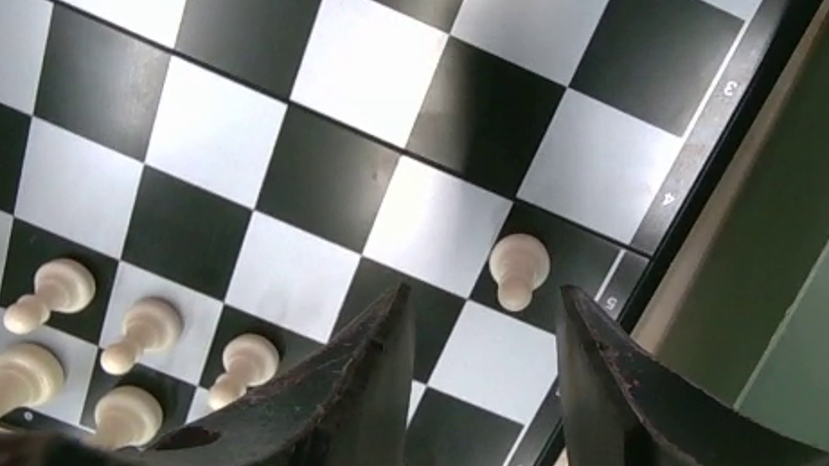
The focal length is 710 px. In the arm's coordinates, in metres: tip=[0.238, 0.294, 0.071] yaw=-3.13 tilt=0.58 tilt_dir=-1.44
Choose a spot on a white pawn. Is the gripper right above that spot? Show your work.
White pawn: pixel (65, 285)
Going straight down, the gripper lands at: (499, 241)
Gap right in the image ≈ -0.121 m
Gap up in the image ≈ -0.017 m
Image right, in the arm's axes = (cos(yaw), sin(yaw)) = (cos(-3.13), sin(-3.13)) = (-1.000, -0.012)
Image up, in the arm's axes = (-sin(yaw), cos(yaw)) = (0.012, -1.000)
Move = gap right × image right + gap up × image up = -0.121 × (-1.000, -0.012) + (-0.017) × (0.012, -1.000) = (0.121, 0.018) m
Goal = tip + move = (0.238, 0.294) + (0.121, 0.018) = (0.359, 0.312) m
Length of the move = √(0.121² + 0.018²) = 0.122 m
Lined up (within 0.02 m)? 0.122 ≥ 0.02, so no
